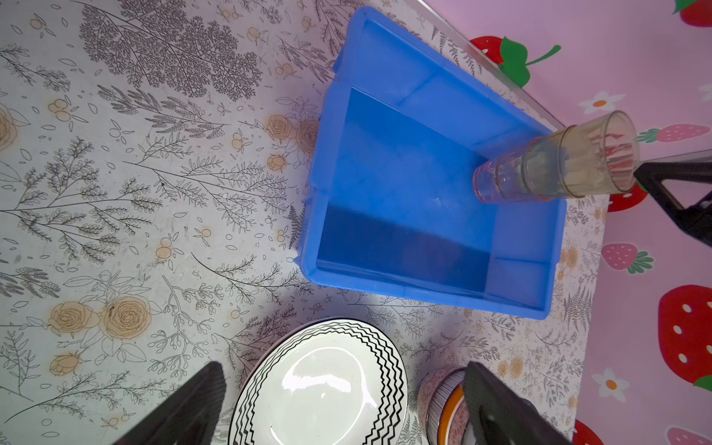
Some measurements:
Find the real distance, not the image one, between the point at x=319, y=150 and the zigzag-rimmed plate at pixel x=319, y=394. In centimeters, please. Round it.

It comes to 27 cm.

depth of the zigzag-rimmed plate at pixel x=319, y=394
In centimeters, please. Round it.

31 cm.

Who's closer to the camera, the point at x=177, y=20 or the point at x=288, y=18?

The point at x=177, y=20 is closest.

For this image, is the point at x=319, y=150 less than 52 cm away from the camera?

yep

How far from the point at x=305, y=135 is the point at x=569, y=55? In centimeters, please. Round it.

Roughly 47 cm.

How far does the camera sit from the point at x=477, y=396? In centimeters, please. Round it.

That's 8 cm.

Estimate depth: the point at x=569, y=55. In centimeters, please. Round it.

Roughly 42 cm.

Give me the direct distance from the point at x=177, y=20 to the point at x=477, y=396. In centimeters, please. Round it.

Roughly 38 cm in a straight line.

